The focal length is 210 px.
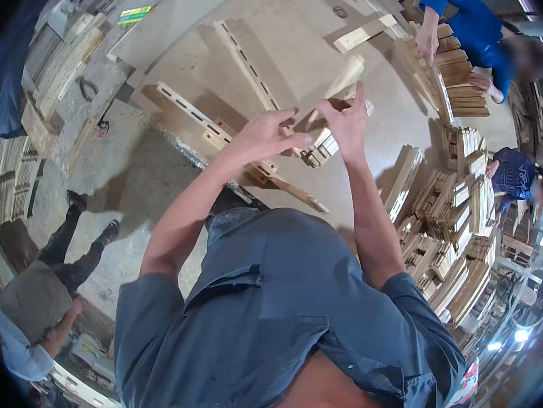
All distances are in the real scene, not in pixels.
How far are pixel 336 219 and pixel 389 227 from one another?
0.288 m

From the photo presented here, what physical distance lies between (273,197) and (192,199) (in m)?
0.286

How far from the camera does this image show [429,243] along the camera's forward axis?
544 mm

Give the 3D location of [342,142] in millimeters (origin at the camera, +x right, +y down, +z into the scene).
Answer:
(128, -111, 350)

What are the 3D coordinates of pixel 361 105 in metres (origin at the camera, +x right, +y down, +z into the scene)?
(0.165, -0.181, 0.330)

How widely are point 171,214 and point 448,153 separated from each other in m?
1.048

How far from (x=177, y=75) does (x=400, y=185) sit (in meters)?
0.766

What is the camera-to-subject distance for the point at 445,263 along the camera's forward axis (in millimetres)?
473

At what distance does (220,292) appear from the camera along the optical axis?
0.759 feet

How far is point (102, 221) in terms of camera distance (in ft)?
3.593

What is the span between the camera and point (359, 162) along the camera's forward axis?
1.123ft

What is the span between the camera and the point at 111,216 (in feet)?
3.689

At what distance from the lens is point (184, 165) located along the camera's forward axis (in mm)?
1228

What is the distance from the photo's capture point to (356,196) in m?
0.377

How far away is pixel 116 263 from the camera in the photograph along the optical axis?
3.908ft

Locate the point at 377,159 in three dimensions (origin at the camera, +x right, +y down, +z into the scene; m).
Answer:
(0.341, -0.144, 0.602)
